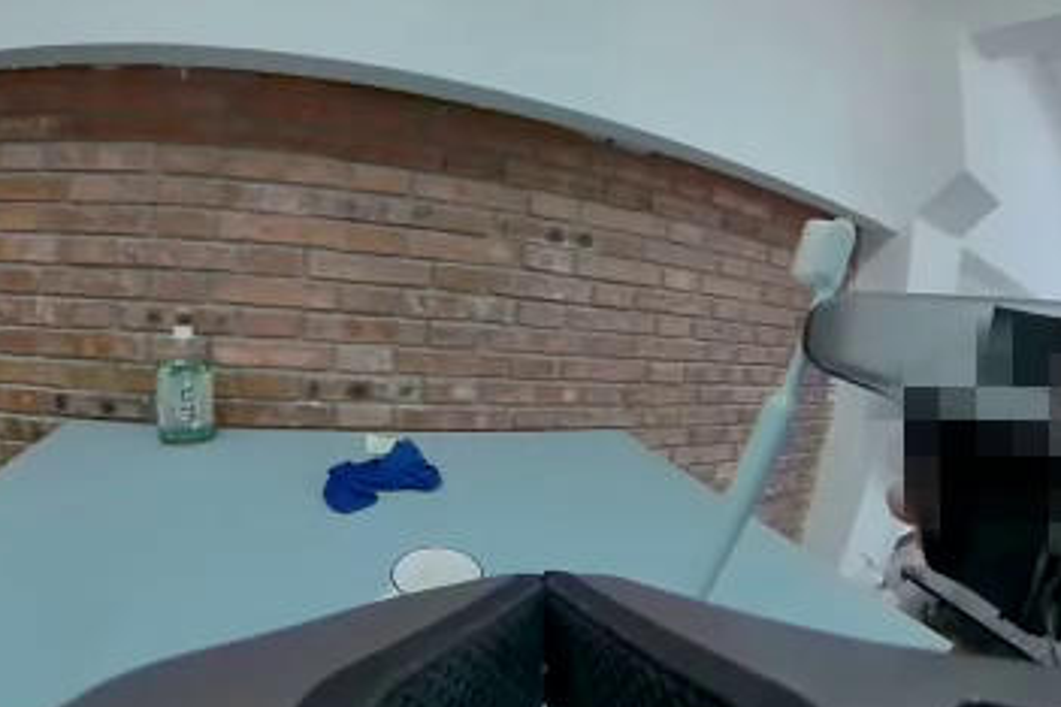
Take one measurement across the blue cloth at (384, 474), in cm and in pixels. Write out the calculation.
True size: about 16.2 cm
Edge pixels: (325, 491), (427, 462)
Size in the image = sqrt((427 - 325)^2 + (491 - 462)^2) = 106 px
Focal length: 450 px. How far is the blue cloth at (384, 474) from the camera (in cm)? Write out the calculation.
Depth = focal length * true size / size in the image = 450 * 16.2 / 106 = 68.8 cm
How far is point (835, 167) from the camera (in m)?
1.089
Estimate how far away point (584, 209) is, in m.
1.004
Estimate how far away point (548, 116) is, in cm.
85.5
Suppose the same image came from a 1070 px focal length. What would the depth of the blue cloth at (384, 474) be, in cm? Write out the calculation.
Depth = focal length * true size / size in the image = 1070 * 16.2 / 106 = 163.5 cm
